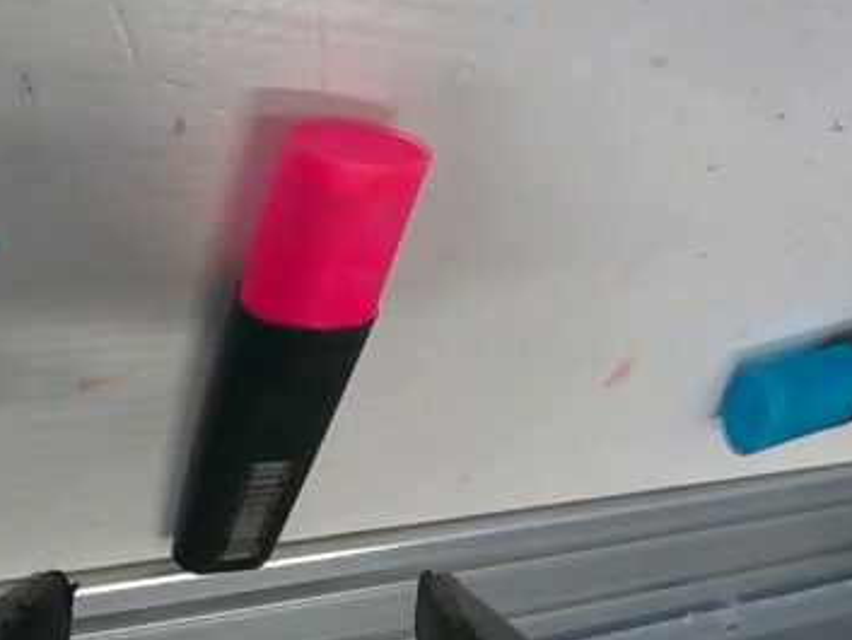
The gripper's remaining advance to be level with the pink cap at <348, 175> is 5 cm.
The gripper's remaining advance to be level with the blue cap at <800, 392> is 9 cm.
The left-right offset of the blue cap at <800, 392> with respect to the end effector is 14 cm to the right.
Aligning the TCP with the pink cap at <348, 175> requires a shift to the right.
